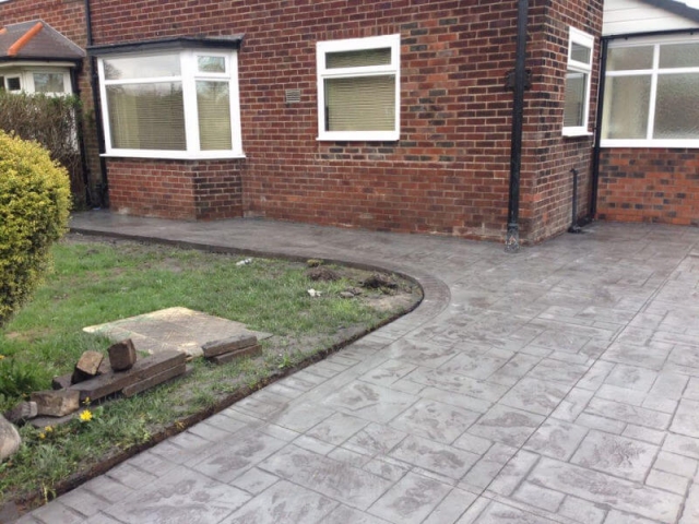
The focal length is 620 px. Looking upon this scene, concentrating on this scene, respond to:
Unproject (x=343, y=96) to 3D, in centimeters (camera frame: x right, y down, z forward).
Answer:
(-9, -244, 916)

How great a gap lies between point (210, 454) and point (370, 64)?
684 cm

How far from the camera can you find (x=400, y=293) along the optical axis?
6031mm

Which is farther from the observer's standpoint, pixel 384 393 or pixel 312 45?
pixel 312 45

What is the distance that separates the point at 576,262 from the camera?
7129 mm

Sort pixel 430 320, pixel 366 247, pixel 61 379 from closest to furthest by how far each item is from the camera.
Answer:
pixel 61 379
pixel 430 320
pixel 366 247

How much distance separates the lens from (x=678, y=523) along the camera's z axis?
8.35 feet

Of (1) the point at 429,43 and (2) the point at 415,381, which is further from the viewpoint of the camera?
(1) the point at 429,43

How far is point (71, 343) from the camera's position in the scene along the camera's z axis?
14.9 feet

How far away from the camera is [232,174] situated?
10.4 meters

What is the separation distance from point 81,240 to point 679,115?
356 inches

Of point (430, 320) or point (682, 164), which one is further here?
point (682, 164)

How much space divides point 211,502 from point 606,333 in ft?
11.0

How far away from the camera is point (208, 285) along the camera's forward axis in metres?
6.25

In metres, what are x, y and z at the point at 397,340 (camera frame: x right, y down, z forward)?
(0.36, 0.59, 4.72)

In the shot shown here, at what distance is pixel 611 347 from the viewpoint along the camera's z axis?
14.8 ft

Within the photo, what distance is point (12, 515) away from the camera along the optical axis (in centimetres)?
267

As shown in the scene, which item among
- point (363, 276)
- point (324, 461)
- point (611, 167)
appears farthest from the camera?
point (611, 167)

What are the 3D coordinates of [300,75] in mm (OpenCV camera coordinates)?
(-740, -2834, 9438)

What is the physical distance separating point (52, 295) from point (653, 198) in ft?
27.6

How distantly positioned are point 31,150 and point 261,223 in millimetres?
6616

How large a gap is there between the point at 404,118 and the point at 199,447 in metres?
6.31

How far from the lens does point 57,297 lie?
593 cm
